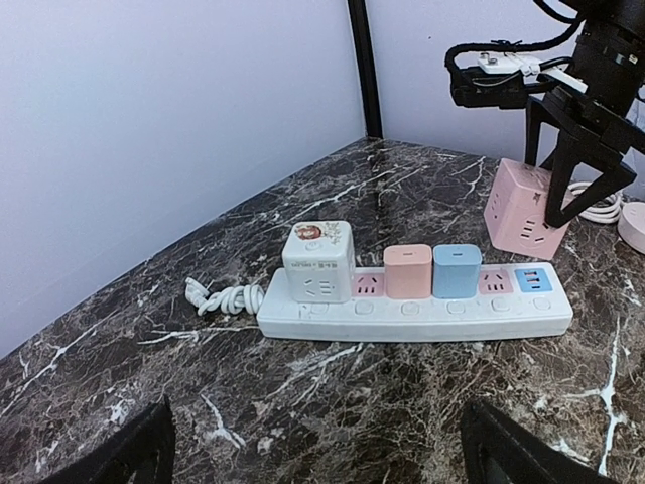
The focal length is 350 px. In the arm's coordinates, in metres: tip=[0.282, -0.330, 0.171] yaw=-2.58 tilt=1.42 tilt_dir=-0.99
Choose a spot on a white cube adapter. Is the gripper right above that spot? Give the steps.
White cube adapter: pixel (318, 262)
Going straight down, the gripper lands: below the picture
Gap right in the picture: about -0.011 m
Gap up in the picture: about 0.188 m
Picture right, in the arm's axes = (cos(yaw), sin(yaw)) = (cos(-2.58), sin(-2.58)) = (-0.846, -0.533)
Picture up, in the arm's axes = (-sin(yaw), cos(yaw)) = (0.533, -0.846)
Move = gap right * picture right + gap up * picture up = -0.011 * (-0.846, -0.533) + 0.188 * (0.533, -0.846) = (0.110, -0.153) m
New position = tip + move = (0.282, -0.330) + (0.110, -0.153) = (0.392, -0.483) m
Length of the move = sqrt(0.110^2 + (-0.153)^2) = 0.188 m
Lined up (within 0.02 m)? 0.188 >= 0.02, so no
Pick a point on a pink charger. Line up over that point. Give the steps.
Pink charger: pixel (408, 262)
Going straight down, the gripper lands: below the picture
Gap right in the picture: about 0.065 m
Gap up in the picture: about 0.182 m
Picture right, in the arm's axes = (cos(yaw), sin(yaw)) = (cos(-2.58), sin(-2.58)) = (-0.846, -0.533)
Picture up, in the arm's axes = (-sin(yaw), cos(yaw)) = (0.533, -0.846)
Move = gap right * picture right + gap up * picture up = 0.065 * (-0.846, -0.533) + 0.182 * (0.533, -0.846) = (0.042, -0.189) m
New position = tip + move = (0.282, -0.330) + (0.042, -0.189) = (0.324, -0.519) m
Length of the move = sqrt(0.042^2 + (-0.189)^2) = 0.194 m
Already lined up (within 0.02 m)? 0.194 >= 0.02, so no
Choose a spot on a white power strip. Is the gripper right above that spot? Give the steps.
White power strip: pixel (531, 312)
Going straight down, the gripper lands: below the picture
Gap right in the picture: about 0.171 m
Gap up in the picture: about 0.137 m
Picture right, in the arm's axes = (cos(yaw), sin(yaw)) = (cos(-2.58), sin(-2.58)) = (-0.846, -0.533)
Picture up, in the arm's axes = (-sin(yaw), cos(yaw)) = (0.533, -0.846)
Move = gap right * picture right + gap up * picture up = 0.171 * (-0.846, -0.533) + 0.137 * (0.533, -0.846) = (-0.072, -0.207) m
New position = tip + move = (0.282, -0.330) + (-0.072, -0.207) = (0.210, -0.537) m
Length of the move = sqrt((-0.072)^2 + (-0.207)^2) = 0.219 m
Lined up (within 0.02 m)? 0.219 >= 0.02, so no
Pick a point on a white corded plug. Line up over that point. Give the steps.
White corded plug: pixel (234, 299)
Going straight down, the gripper lands: below the picture
Gap right in the picture: about -0.109 m
Gap up in the picture: about 0.219 m
Picture right, in the arm's axes = (cos(yaw), sin(yaw)) = (cos(-2.58), sin(-2.58)) = (-0.846, -0.533)
Picture up, in the arm's axes = (-sin(yaw), cos(yaw)) = (0.533, -0.846)
Move = gap right * picture right + gap up * picture up = -0.109 * (-0.846, -0.533) + 0.219 * (0.533, -0.846) = (0.209, -0.127) m
New position = tip + move = (0.282, -0.330) + (0.209, -0.127) = (0.491, -0.457) m
Length of the move = sqrt(0.209^2 + (-0.127)^2) = 0.245 m
Already lined up (within 0.02 m)? 0.245 >= 0.02, so no
